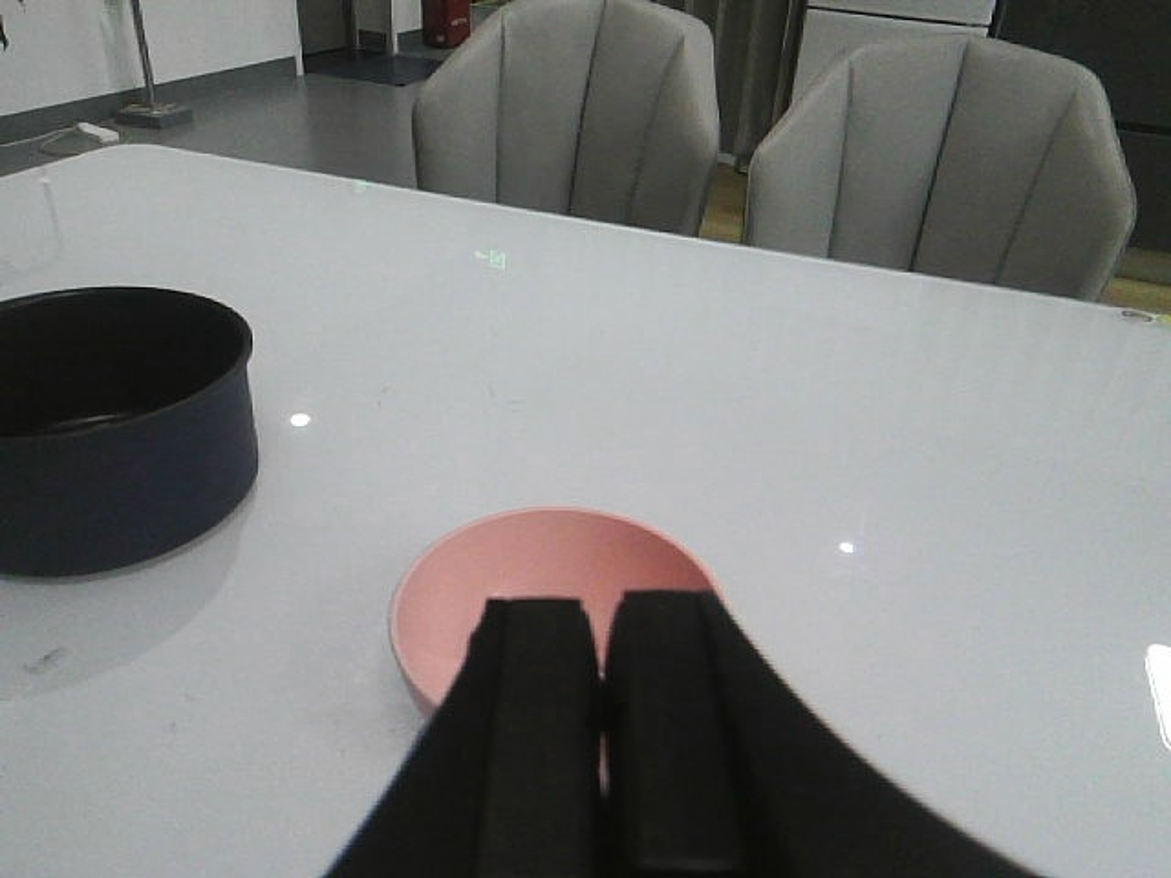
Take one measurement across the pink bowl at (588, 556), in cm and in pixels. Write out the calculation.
Real size: about 13.6 cm
Opposite edges: (391, 636), (676, 543)
Size in the image = sqrt((676 - 391)^2 + (636 - 543)^2) = 300 px
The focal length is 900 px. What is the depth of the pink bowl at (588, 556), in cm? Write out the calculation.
Distance from the camera = focal length * real size / size in the image = 900 * 13.6 / 300 = 40.8 cm
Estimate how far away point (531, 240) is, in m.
0.901
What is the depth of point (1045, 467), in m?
0.590
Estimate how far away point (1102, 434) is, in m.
0.631
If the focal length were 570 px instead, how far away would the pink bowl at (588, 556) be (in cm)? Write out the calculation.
Distance from the camera = focal length * real size / size in the image = 570 * 13.6 / 300 = 25.8 cm
